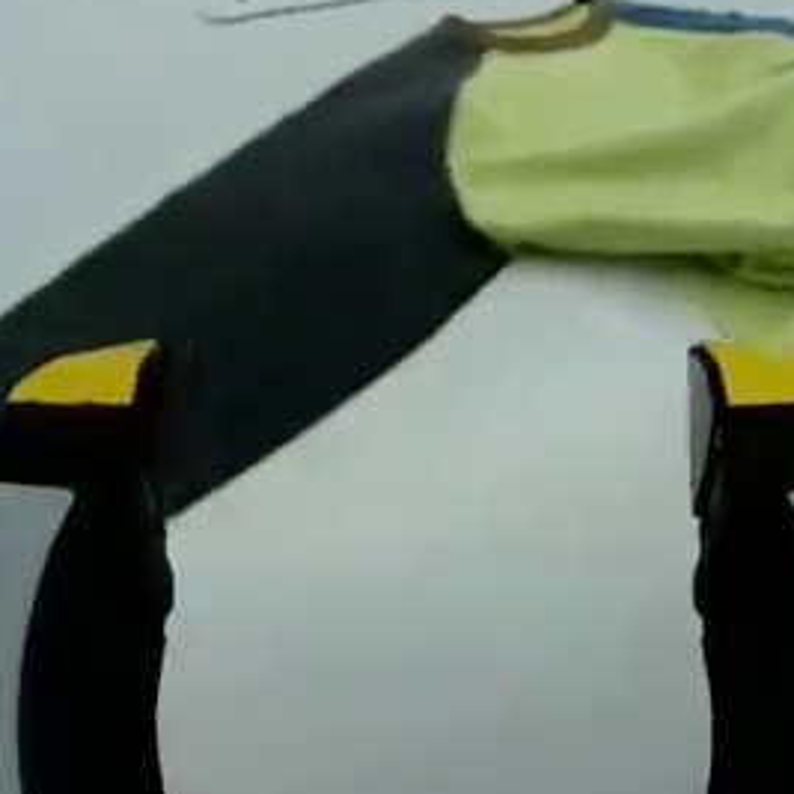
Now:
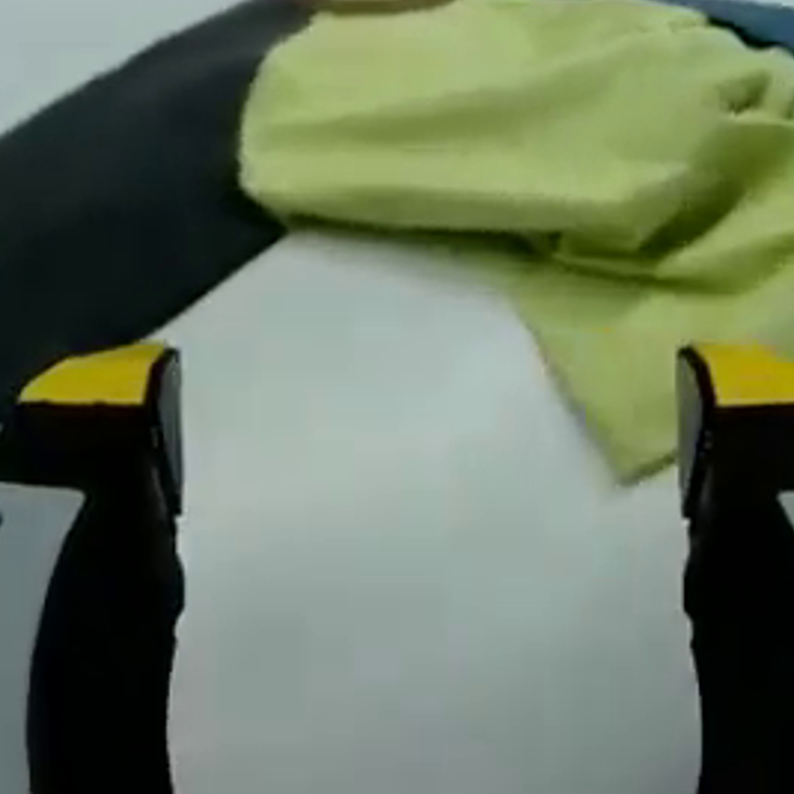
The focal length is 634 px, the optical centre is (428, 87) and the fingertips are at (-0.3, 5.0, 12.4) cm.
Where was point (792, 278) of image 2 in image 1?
out of view
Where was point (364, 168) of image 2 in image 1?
[575, 200]
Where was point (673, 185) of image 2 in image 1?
out of view
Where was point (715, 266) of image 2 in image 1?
out of view
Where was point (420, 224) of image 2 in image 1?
[628, 249]
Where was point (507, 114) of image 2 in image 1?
[690, 150]
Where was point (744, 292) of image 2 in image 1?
out of view
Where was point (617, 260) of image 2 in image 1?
[786, 275]
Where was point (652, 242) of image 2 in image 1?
out of view
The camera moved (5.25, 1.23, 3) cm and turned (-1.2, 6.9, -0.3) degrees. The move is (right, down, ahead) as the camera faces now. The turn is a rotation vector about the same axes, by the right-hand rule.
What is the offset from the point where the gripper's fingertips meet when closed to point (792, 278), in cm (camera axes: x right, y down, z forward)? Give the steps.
In image 1: out of view, so can't triangulate
Estimated depth ≈ 19.8 cm
Right of the camera ≈ 13.4 cm
Down from the camera ≈ 7.0 cm
Offset = (right, down, depth) − fingertips = (13.4, 7.0, 19.8) − (-0.3, 5.0, 12.4) = (13.7, 2.0, 7.4) cm
Is that point where the fingertips would close? no
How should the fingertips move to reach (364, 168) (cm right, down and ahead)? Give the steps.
In image 1: (575, 200)
Lens distortion: small
Corrected for the turn = (575, 200) rotated by (1.2, -6.9, 0.3) degrees = (495, 185)
Shift in x = 495 − 364 = 131 px
Pixels from centre = 495 − 428 = 67 px
Depth = (focal length × move right − pixels from centre × move ahead) ÷ shift = (634 × 5.25 − 67 × 3) ÷ 131 = (3328.5 − 201) ÷ 131 = 3127.5 ÷ 131 = 23.9 cm
Right of the camera = (x − centre x) × depth ÷ focal length = (364 − 428) × 23.9 ÷ 634 = -2.4 cm
Down from the camera = (y − centre y) × depth ÷ focal length = (168 − 87) × 23.9 ÷ 634 = 3.1 cm
Offset = (right, down, depth) − fingertips = (-2.4, 3.1, 23.9) − (-0.3, 5.0, 12.4) = (-2.1, -1.9, 11.5) cm
Is that point where the fingertips would close? no
